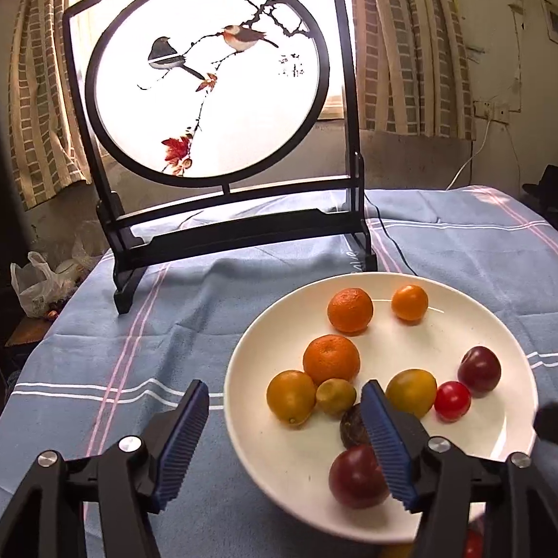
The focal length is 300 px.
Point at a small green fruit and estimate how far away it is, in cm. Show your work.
Location: (336, 396)
Edges: (320, 411), (349, 382)
Apparent span = √((349 − 320)² + (411 − 382)²) = 41 px
Real span ≈ 2.8 cm
Depth = focal length × real span ÷ apparent span = 300 × 2.8 ÷ 41 = 20.5 cm
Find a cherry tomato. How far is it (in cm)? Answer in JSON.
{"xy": [453, 401], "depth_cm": 18.6}
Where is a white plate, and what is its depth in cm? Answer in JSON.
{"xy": [476, 433], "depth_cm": 18.2}
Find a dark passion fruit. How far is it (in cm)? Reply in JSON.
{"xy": [354, 427], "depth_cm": 18.5}
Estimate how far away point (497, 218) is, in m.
0.461
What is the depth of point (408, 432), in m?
0.081
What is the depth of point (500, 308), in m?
0.288
